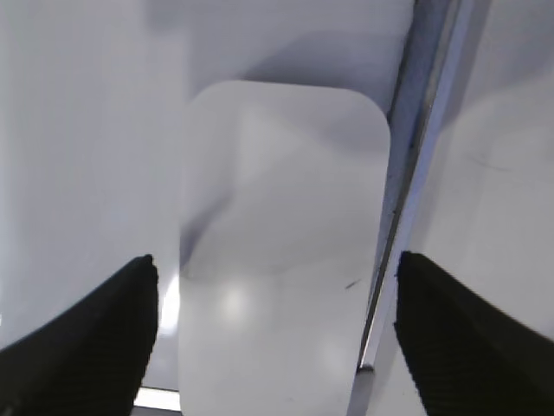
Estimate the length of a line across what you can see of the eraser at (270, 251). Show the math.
Physical span: about 6.4 cm
Opposite edges: (180, 246), (374, 257)
Span in pixels = sqrt((374 - 180)^2 + (257 - 246)^2) = 194 px
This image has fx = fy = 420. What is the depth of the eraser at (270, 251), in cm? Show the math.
Depth = focal length * physical span / span in pixels = 420 * 6.4 / 194 = 13.9 cm
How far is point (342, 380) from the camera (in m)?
0.155
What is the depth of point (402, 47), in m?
0.148
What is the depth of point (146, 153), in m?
0.162
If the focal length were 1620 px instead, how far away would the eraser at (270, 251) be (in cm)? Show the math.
Depth = focal length * physical span / span in pixels = 1620 * 6.4 / 194 = 53.4 cm
